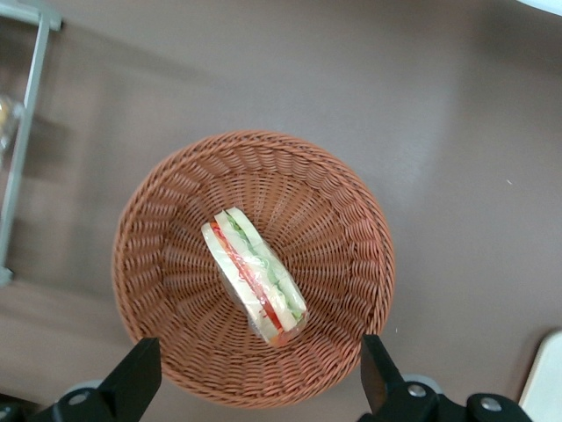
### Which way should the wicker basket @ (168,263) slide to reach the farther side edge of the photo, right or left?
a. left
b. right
b. right

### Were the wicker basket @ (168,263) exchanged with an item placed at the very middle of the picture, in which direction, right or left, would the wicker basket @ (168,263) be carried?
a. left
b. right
b. right

